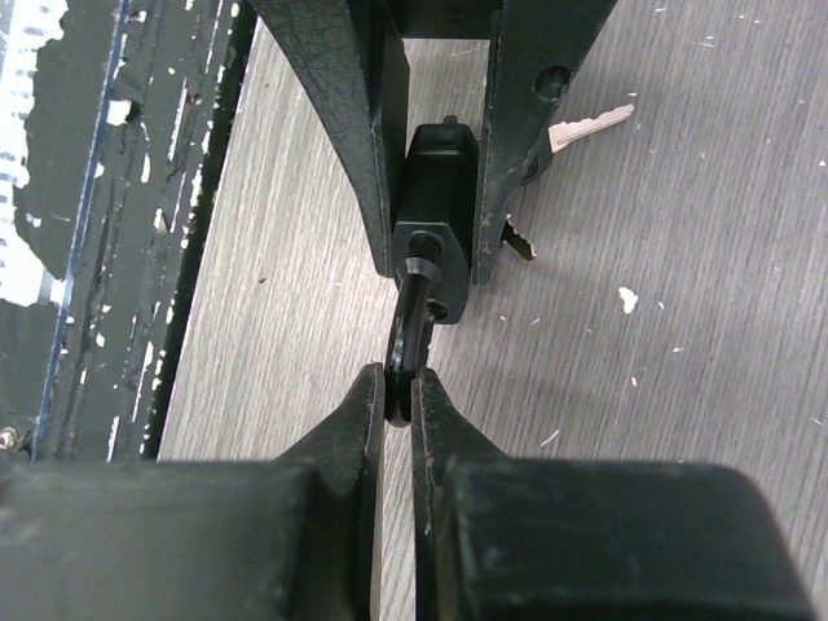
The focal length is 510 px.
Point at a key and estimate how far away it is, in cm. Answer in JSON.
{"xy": [589, 127], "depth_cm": 20.6}
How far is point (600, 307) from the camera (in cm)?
20.6
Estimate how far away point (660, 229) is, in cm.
20.1
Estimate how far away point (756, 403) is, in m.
0.194
